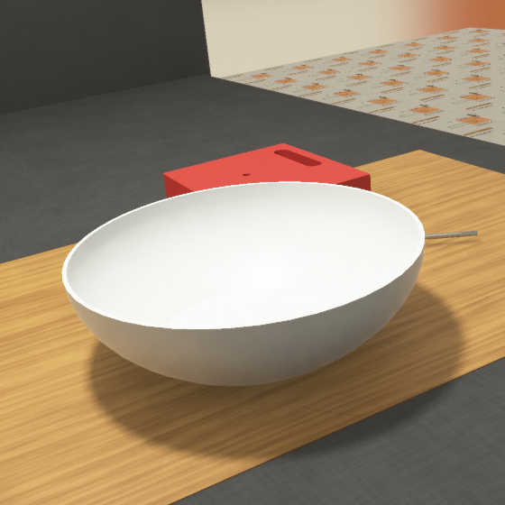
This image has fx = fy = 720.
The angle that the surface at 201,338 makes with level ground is 86 deg.
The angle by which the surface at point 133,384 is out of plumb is 90 deg.
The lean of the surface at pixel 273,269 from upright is 53 deg.
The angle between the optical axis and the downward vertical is 67 deg.
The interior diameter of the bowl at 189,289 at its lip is 17 cm.
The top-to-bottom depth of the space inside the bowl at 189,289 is 5 cm.
